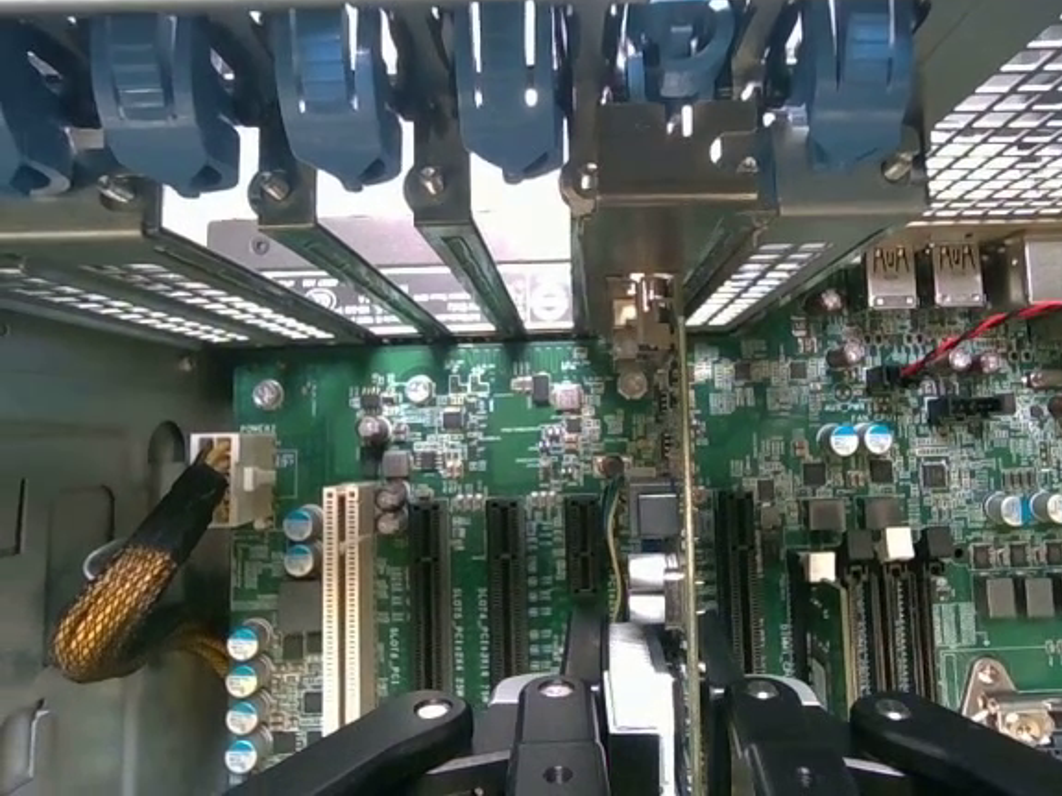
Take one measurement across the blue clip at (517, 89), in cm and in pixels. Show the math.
Physical span ≈ 1.1 cm
Opposite edges: (458, 94), (554, 86)
Span in the image = √((554 − 458)² + (94 − 86)²) = 96 px
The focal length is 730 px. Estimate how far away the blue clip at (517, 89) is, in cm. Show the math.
Distance = focal length × physical span ÷ span in the image = 730 × 1.1 ÷ 96 = 8.4 cm
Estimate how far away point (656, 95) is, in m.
0.093
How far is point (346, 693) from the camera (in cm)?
17.9
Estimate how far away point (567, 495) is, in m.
0.198
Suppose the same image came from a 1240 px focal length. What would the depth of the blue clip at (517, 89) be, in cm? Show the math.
Distance = focal length × physical span ÷ span in the image = 1240 × 1.1 ÷ 96 = 14.2 cm
